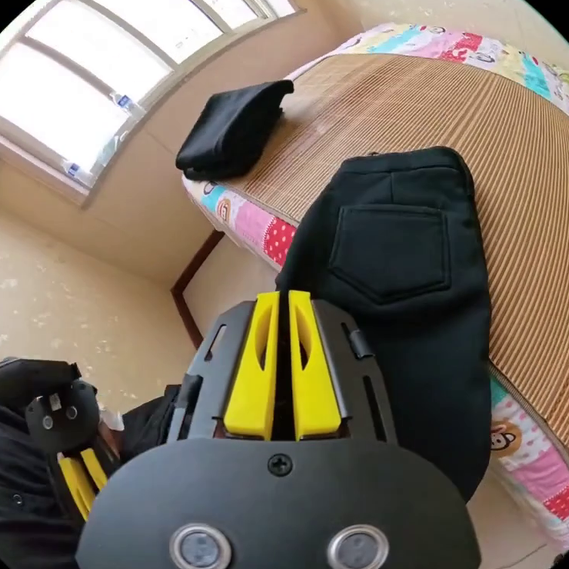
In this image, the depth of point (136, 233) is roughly 111.7 cm.
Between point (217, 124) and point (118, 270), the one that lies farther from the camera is point (118, 270).
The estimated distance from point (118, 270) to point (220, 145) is 116.1 cm.
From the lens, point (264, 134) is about 50.0 cm away.
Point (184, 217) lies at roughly 124.6 cm from the camera.
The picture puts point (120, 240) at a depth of 107.4 cm.
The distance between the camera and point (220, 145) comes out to 42.9 cm.
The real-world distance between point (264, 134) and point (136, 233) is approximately 105.1 cm.
